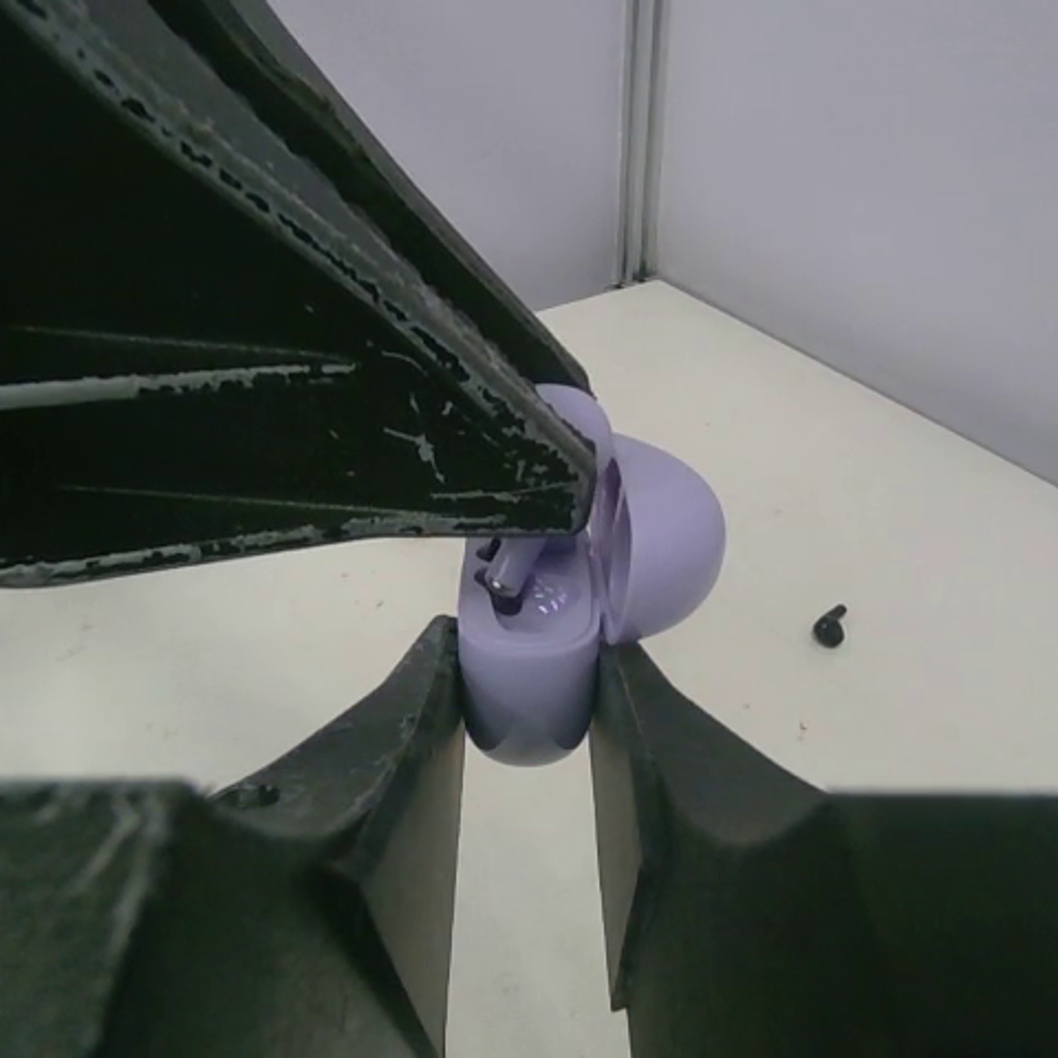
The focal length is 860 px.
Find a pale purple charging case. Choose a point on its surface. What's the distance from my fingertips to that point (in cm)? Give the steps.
Where the fingertips would meet: pixel (530, 636), depth ≈ 14.9 cm
Pale purple charging case: pixel (620, 583), depth ≈ 11.6 cm
Ahead = object depth − fingertip depth = 11.6 − 14.9 = -3.3 cm
Right of the fingertips ≈ 1.2 cm
Down from the fingertips ≈ -1.1 cm
Total distance = √(ahead² + right² + down²) = √((-3.3)² + 1.2² + (-1.1)²) = 3.7 cm
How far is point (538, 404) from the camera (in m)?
0.103
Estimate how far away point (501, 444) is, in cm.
10.4
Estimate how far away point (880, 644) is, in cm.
45.6
